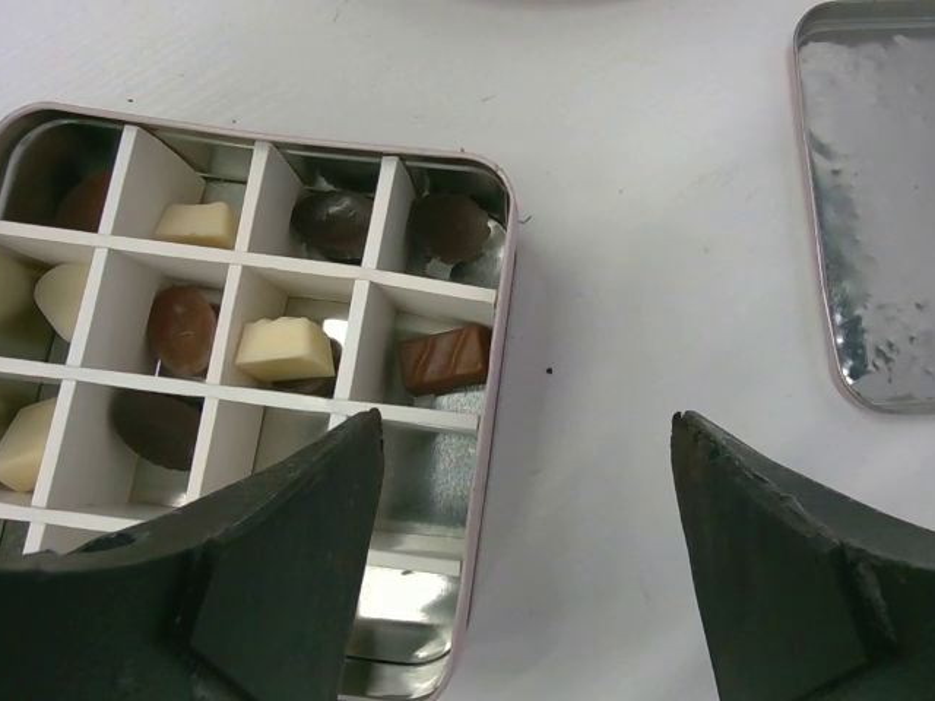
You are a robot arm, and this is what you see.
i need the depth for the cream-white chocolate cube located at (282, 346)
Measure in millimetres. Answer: approximately 213 millimeters
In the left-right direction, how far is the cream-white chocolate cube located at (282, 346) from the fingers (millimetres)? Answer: left 83 millimeters
